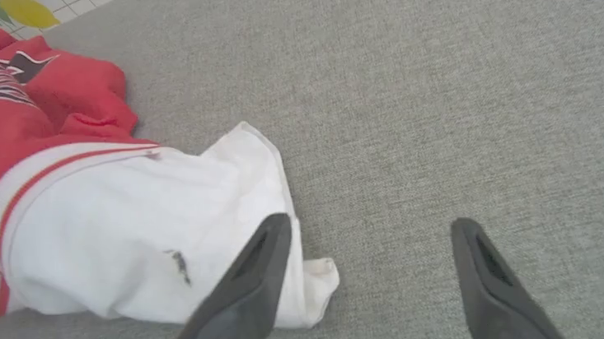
Query: Find the depth of the surface at 472,244. (Unit: centimetres) Roughly is fine. Digits only.
Result: 9
Query: In this image, which is closer: the surface at 563,122 or the surface at 488,330?
Result: surface at 488,330
Query: For the log: distance between the surface at 563,122 and the surface at 488,330? (Unit: centimetres) Roughly is fine. Digits only.
Result: 10
Query: Estimate the camera's range to the surface at 511,290. (Unit: centimetres) Roughly is fine. Digits only.
Result: 8
